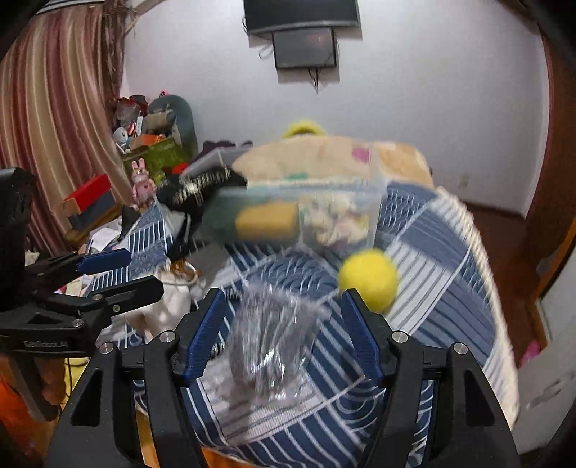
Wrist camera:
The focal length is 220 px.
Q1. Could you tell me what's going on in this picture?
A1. A black gripper reaches toward a table or bed covered with a dark blue and white striped cloth. On it are a crinkly clear plastic bag, a round yellow object and a see-through bin with things inside. Behind it are a pale wall with a dark screen mounted on it and a striped curtain to the left.

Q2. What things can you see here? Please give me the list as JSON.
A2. ["black gripper", "striped cloth", "clear plastic bag", "round yellow object", "see-through bin", "curtain", "wall-mounted screen", "pink bunny figure"]

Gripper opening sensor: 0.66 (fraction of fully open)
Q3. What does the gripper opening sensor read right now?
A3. The gripper opening sensor reads 0.66 of fully open.

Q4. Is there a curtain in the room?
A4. Yes, a striped curtain hangs on the left side.

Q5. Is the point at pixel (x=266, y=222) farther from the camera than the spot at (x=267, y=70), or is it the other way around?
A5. the spot at (x=267, y=70)

